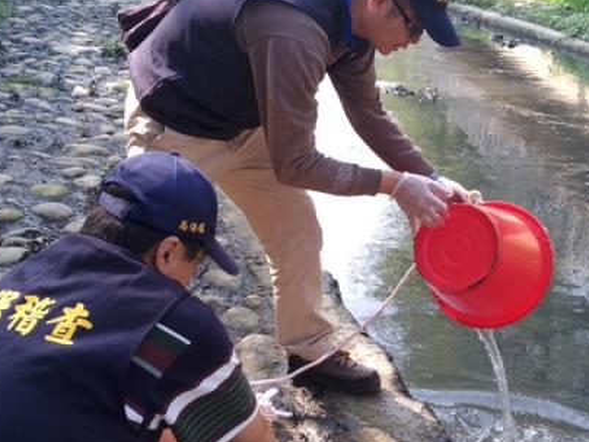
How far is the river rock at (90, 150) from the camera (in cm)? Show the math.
Edges: (66, 151), (109, 151)
Physical span ~ 28.0 cm
Apparent span = 109 - 66 = 43 px
Focal length ~ 950 px
Distance from the camera = focal length * physical span / apparent span = 950 * 28.0 / 43 = 618.6 cm
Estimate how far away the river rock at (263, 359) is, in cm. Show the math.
Edges: (238, 356), (284, 356)
Physical span ~ 19.2 cm
Apparent span = 284 - 238 = 46 px
Distance from the camera = focal length * physical span / apparent span = 950 * 19.2 / 46 = 396.5 cm
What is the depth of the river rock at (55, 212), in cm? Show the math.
Edges: (32, 211), (73, 211)
Physical span ~ 22.3 cm
Apparent span = 73 - 32 = 41 px
Distance from the camera = focal length * physical span / apparent span = 950 * 22.3 / 41 = 516.7 cm
